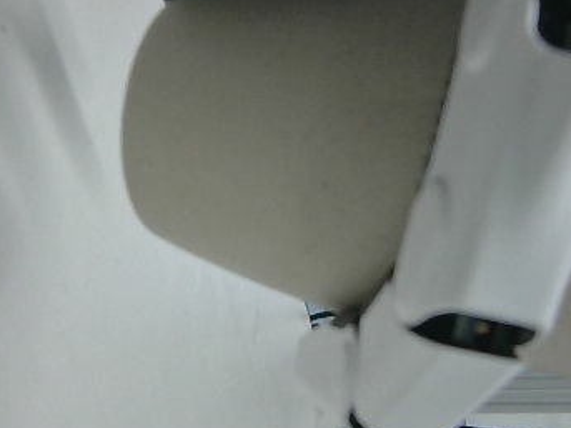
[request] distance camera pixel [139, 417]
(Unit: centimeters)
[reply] 34.9 cm
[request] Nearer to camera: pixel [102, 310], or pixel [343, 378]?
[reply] pixel [343, 378]
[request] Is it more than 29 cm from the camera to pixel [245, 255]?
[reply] no
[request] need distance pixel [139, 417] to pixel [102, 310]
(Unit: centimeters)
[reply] 5.9 cm
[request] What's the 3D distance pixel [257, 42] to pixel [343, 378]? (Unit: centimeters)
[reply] 5.1 cm
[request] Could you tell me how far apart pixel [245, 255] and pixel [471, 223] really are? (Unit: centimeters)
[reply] 4.9 cm
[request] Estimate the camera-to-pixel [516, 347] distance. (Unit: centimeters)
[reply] 8.6 cm
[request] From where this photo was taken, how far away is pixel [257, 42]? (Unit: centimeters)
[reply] 11.4 cm
